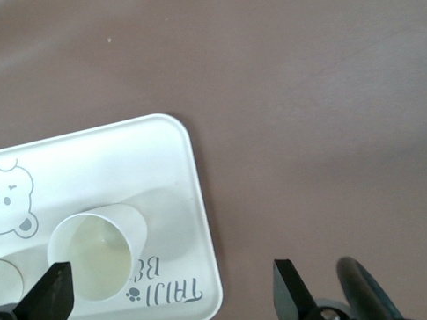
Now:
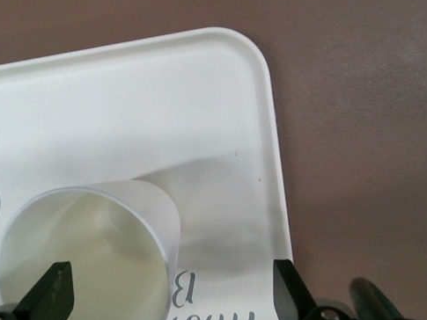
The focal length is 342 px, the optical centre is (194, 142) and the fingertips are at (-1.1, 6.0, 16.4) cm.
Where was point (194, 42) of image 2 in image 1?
[146, 122]
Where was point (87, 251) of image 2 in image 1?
[92, 248]
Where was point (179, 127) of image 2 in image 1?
[141, 171]
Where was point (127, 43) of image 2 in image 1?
[105, 125]
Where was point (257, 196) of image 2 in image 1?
[190, 208]
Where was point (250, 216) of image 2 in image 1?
[187, 220]
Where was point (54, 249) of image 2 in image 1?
[73, 250]
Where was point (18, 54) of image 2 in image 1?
[43, 133]
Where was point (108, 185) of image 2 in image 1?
[101, 209]
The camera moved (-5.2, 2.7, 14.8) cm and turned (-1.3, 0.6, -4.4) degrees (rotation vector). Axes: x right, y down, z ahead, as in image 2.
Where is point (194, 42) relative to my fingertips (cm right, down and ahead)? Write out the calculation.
Match in image 1: (146, 122)
Lens distortion: small
Without the rotation = (146, 122) rotated by (1.3, -0.6, 4.4) degrees = (144, 110)
Disparity in y = 110 - 42 = 68 px
Pixels from centre = 110 - 142 = -32 px
Depth = (focal length * move down - pixels from centre * move ahead) / disparity = (342 * 2.7 - (-32) * 14.8) / 68 = (923.4 - (-473.6)) / 68 = 1397 / 68 = 20.5 cm
Right of the camera = (x - centre x) * depth / focal length = (194 - 194) * 20.5 / 342 = 0.0 cm
Down from the camera = (y - centre y) * depth / focal length = (42 - 142) * 20.5 / 342 = -6.0 cm
Offset = (right, down, depth) - fingertips = (0.0, -6.0, 20.5) - (-1.1, 6.0, 16.4) = (1.1, -12.0, 4.1) cm
Is that point where the fingertips would close? no
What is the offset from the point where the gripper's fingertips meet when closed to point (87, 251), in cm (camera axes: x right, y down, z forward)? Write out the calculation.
Match in image 1: (92, 248)
Lens distortion: small
Without the rotation = (92, 248) rotated by (1.3, -0.6, 4.4) degrees = (81, 232)
Disparity in y = 232 - 251 = -19 px
Pixels from centre = 232 - 142 = 90 px
Depth = (focal length * move down - pixels from centre * move ahead) / disparity = (342 * 2.7 - 90 * 14.8) / (-19) = (923.4 - 1332) / (-19) = -408.6 / (-19) = 21.5 cm
Right of the camera = (x - centre x) * depth / focal length = (87 - 194) * 21.5 / 342 = -6.7 cm
Down from the camera = (y - centre y) * depth / focal length = (251 - 142) * 21.5 / 342 = 6.9 cm
Offset = (right, down, depth) - fingertips = (-6.7, 6.9, 21.5) - (-1.1, 6.0, 16.4) = (-5.6, 0.9, 5.1) cm
Is that point where the fingertips would close? no
